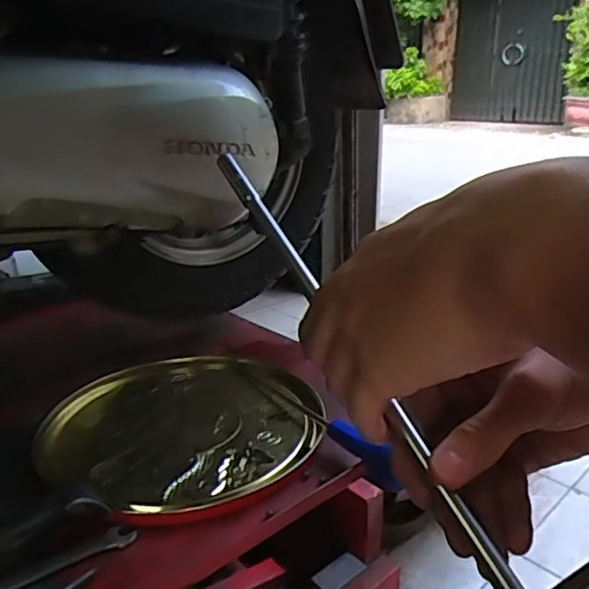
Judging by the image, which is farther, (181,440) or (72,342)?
(72,342)

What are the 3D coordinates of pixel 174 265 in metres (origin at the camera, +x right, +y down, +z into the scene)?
(-0.139, -0.033, 0.669)

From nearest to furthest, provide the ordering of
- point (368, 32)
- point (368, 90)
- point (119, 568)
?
point (119, 568) → point (368, 32) → point (368, 90)

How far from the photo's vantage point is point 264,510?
443mm

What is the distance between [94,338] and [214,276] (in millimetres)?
191

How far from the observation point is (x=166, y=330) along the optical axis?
2.514 feet

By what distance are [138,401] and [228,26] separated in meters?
0.37

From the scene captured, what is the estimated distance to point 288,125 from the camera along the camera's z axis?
0.64 metres

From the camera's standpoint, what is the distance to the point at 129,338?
75.2 centimetres

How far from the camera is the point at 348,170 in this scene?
174.9 cm

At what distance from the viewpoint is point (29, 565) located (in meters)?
0.39

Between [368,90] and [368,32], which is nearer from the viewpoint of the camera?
[368,32]

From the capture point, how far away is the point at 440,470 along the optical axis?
240 millimetres

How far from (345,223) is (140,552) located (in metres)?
1.50

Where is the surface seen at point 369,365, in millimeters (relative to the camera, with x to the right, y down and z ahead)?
(28, 26, 213)

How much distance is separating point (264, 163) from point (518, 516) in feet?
1.22

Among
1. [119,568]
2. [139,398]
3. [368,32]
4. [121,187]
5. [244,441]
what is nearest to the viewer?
[119,568]

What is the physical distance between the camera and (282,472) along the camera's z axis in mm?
480

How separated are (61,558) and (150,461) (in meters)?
0.12

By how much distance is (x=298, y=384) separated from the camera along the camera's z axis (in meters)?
0.61

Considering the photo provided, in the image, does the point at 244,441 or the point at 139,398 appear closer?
the point at 244,441

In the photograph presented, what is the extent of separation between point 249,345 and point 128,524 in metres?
0.34

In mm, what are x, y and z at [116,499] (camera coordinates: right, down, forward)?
(-138, 160, 447)
